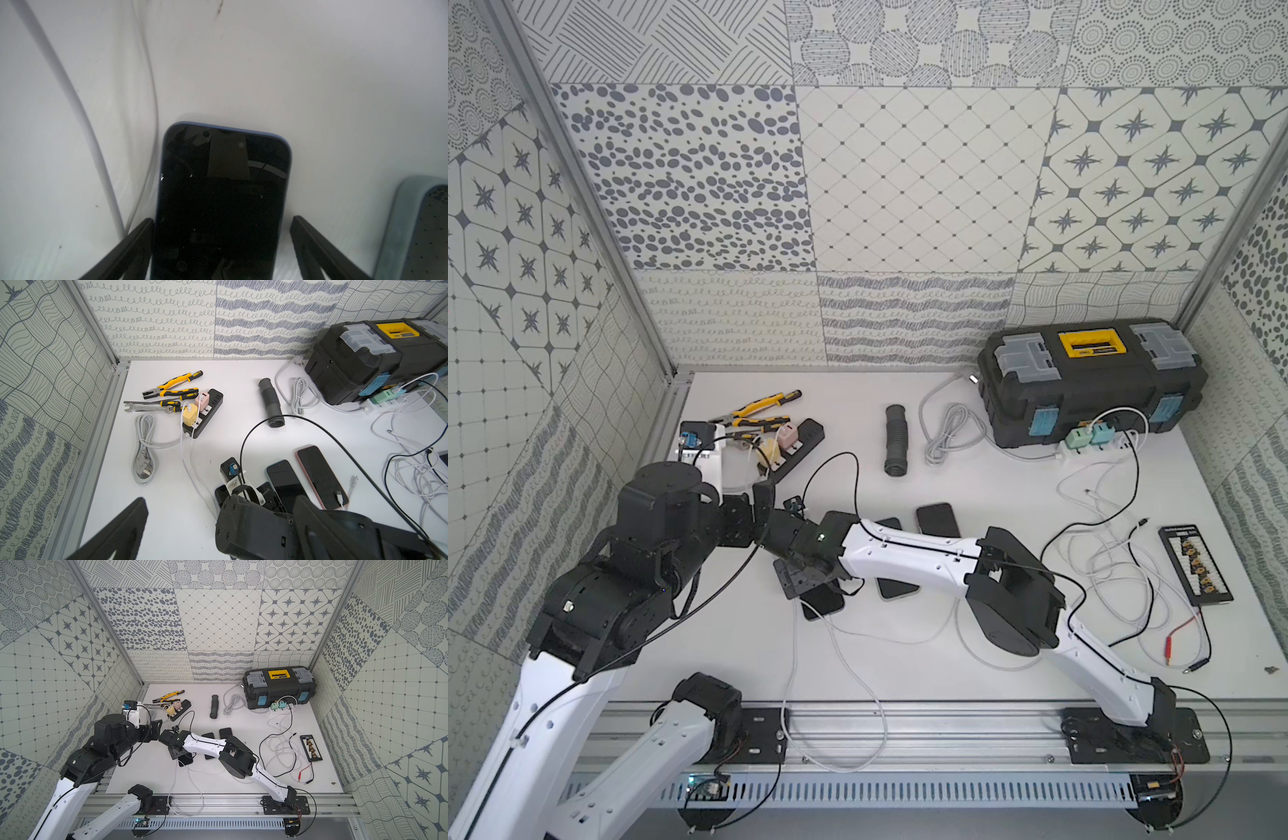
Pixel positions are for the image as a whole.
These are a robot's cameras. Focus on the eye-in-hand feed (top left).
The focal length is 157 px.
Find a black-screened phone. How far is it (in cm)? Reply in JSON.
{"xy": [223, 194], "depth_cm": 9.0}
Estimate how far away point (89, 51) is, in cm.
9.5
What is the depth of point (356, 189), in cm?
9.7
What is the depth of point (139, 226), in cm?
8.5
